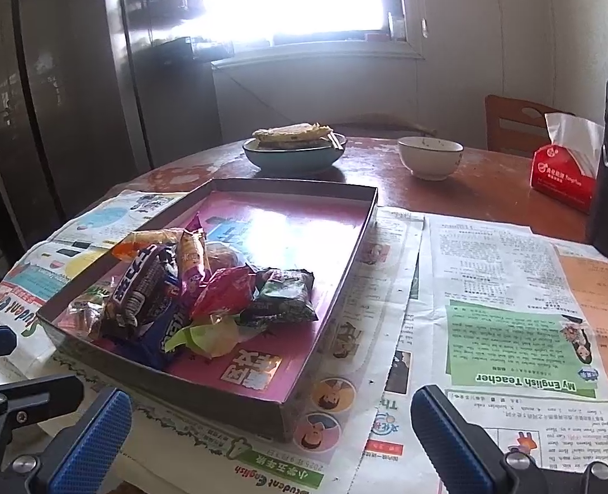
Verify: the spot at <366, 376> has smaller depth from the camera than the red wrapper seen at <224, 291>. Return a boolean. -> false
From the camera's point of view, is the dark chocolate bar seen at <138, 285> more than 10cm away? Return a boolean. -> true
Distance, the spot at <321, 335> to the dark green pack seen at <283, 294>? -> 4.6cm
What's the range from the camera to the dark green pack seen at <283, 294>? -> 23.1cm
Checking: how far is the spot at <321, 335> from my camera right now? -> 19.7cm
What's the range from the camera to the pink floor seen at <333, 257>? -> 31.5cm
